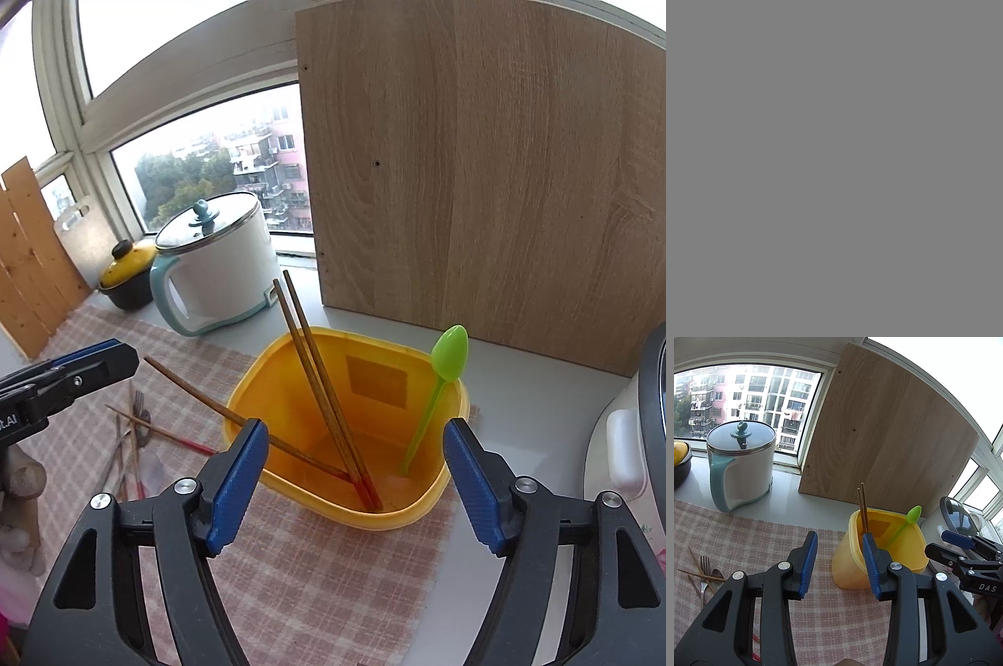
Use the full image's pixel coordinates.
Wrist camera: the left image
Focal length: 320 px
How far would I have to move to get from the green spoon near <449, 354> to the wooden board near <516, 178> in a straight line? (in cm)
20.8
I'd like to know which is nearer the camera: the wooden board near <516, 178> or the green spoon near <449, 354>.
green spoon
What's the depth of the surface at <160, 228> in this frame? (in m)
0.740
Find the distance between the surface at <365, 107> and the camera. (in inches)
10.4
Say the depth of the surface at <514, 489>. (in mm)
67
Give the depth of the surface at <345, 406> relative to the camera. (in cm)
28.9
